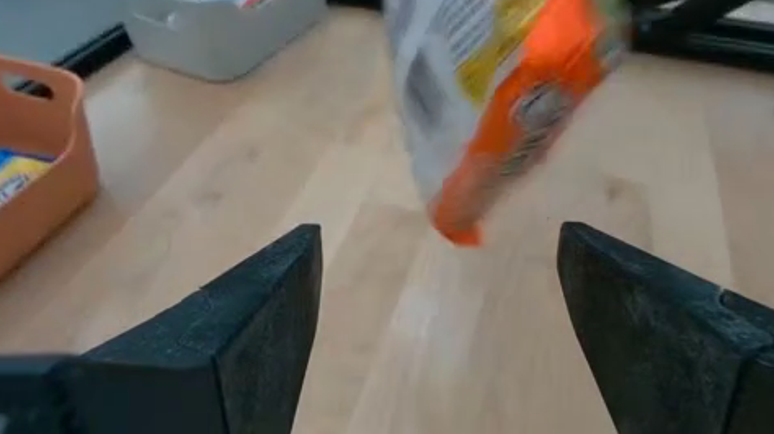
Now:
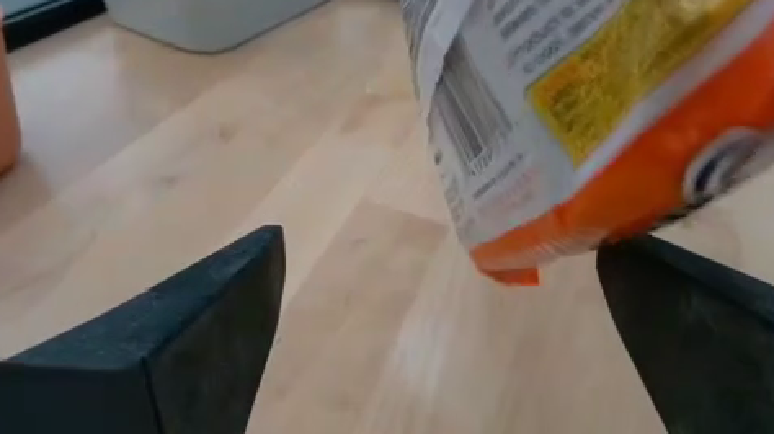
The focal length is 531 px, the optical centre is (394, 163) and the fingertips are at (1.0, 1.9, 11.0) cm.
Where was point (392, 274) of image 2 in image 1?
[391, 256]
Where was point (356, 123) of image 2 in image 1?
[357, 133]
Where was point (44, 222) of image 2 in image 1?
[129, 238]
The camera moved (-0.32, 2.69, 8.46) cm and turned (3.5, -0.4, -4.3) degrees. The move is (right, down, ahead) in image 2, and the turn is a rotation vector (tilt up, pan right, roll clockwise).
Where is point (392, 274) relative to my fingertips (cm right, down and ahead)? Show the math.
In image 1: (391, 256)
Lens distortion: small
Corrected for the turn = (391, 256) rotated by (-3.5, 0.4, 4.3) degrees = (386, 289)
Parallax in y = 289 - 274 = 15 px
Pixels from centre = 289 - 163 = 126 px
Depth = (focal length * move down - pixels from centre * move ahead) / parallax = (531 * 2.69 - 126 * 8.46) / 15 = (1428.39 - 1065.96) / 15 = 362.43 / 15 = 24.2 cm
Right of the camera = (x - centre x) * depth / focal length = (392 - 394) * 24.2 / 531 = -0.1 cm
Down from the camera = (y - centre y) * depth / focal length = (274 - 163) * 24.2 / 531 = 5.1 cm
From the fingertips = (right, down, depth) - fingertips = (-0.1, 5.1, 24.2) - (1.0, 1.9, 11.0) = (-1.1, 3.2, 13.2) cm
Would the fingertips close on that exact spot? no
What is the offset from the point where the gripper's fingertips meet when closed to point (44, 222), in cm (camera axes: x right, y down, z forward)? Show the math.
In image 1: (129, 238)
Lens distortion: small
Corrected for the turn = (129, 238) rotated by (-3.5, 0.4, 4.3) degrees = (125, 251)
Parallax in x = 125 - 44 = 81 px
Pixels from centre = 125 - 394 = -269 px
Depth = (focal length * move right - pixels from centre * move ahead) / parallax = (531 * (-0.32) - (-269) * 8.46) / 81 = (-169.92 - (-2275.74)) / 81 = 2105.82 / 81 = 26.0 cm
Right of the camera: about -17.3 cm
Down from the camera: about 3.0 cm
From the fingertips = (right, down, depth) - fingertips = (-17.3, 3.0, 26.0) - (1.0, 1.9, 11.0) = (-18.3, 1.1, 15.0) cm
Would the fingertips close on that exact spot? no
